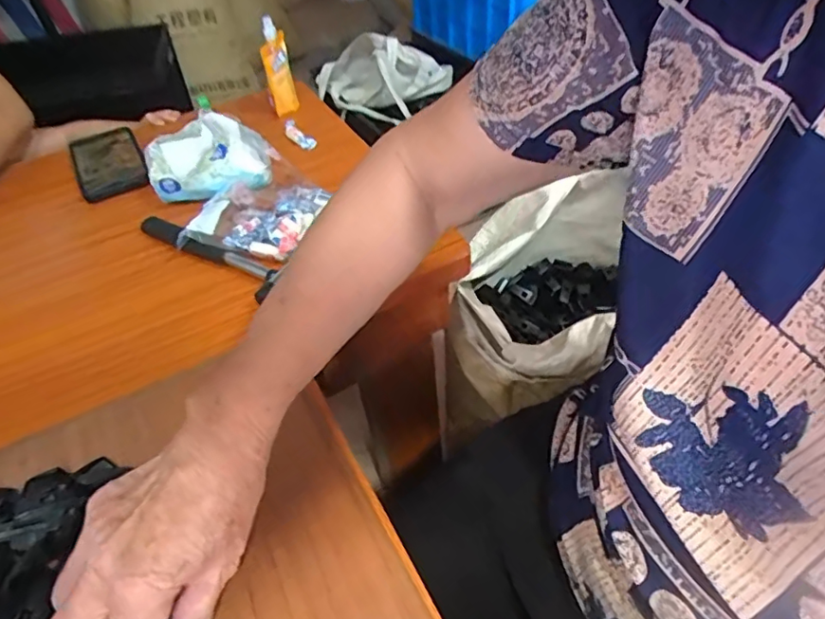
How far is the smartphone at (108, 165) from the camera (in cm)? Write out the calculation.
Edge pixels: (75, 177), (143, 155)
Actual size across the view ≈ 9.0 cm
Size in pixels = √((143 − 75)² + (177 − 155)²) = 71 px
Focal length ≈ 560 px
Distance = focal length × actual size / size in pixels = 560 × 9.0 / 71 = 71.0 cm
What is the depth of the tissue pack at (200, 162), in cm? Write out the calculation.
Edge pixels: (144, 156), (269, 156)
Actual size across the view ≈ 14.0 cm
Size in pixels = 269 − 144 = 125 px
Distance = focal length × actual size / size in pixels = 560 × 14.0 / 125 = 62.7 cm
